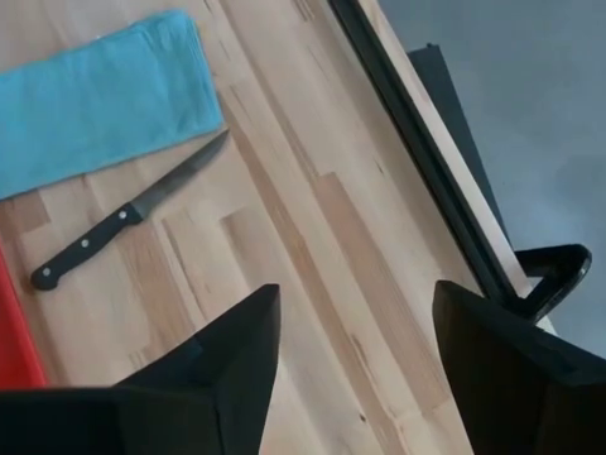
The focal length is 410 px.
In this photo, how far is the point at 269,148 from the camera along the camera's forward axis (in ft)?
1.245

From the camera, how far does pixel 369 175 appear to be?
37.6cm

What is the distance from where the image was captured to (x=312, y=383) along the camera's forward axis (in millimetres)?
350

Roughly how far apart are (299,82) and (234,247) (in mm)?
166

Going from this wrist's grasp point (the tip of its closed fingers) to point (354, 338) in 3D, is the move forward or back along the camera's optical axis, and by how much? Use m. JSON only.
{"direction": "forward", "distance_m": 0.247}

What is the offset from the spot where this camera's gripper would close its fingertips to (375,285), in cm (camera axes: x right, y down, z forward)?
(5.1, 3.2, 25.3)

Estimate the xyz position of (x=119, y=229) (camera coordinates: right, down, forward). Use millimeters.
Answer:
(-160, 2, 362)

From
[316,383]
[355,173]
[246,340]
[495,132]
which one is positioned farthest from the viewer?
[495,132]

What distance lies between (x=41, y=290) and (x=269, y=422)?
22.5 cm

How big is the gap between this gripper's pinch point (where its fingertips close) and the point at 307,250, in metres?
0.258

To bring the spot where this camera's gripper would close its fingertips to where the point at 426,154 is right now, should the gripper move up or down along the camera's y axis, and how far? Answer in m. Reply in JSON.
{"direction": "up", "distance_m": 0.084}

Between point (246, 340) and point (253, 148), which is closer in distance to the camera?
point (246, 340)

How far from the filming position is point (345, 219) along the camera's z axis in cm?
37.0

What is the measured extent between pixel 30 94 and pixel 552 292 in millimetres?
484

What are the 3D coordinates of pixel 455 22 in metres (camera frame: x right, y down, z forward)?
(0.491, -0.661, 1.298)

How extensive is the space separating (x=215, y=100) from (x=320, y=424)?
299 mm

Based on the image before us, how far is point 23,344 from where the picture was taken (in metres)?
0.335

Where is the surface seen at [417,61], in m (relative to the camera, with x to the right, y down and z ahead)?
(0.214, -0.310, 0.756)

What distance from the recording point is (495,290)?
348mm

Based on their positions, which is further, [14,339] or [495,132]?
[495,132]

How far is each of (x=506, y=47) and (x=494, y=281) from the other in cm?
123.2

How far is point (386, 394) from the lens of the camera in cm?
34.8

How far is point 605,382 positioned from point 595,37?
1688 mm

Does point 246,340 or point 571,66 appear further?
point 571,66

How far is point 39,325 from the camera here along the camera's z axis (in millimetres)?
357

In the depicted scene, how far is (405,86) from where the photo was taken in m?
0.372

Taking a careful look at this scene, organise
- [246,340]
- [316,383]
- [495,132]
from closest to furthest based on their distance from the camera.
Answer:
[246,340] < [316,383] < [495,132]
